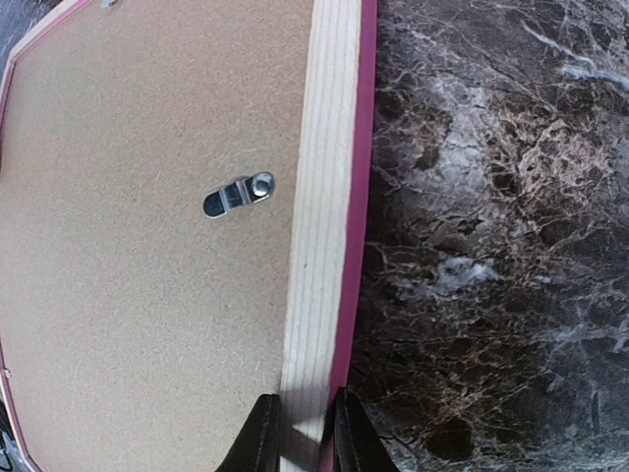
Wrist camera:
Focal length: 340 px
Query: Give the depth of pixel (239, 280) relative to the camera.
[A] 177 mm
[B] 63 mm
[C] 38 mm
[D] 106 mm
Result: [D]
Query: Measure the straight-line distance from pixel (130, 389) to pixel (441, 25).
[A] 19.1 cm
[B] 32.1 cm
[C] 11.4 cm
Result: [A]
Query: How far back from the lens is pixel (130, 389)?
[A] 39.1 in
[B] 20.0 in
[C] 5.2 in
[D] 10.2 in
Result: [C]
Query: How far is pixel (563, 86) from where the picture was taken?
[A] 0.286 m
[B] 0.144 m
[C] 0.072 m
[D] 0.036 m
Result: [C]
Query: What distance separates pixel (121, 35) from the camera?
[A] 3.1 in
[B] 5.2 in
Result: [B]
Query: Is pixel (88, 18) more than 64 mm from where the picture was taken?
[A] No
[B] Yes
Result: [B]
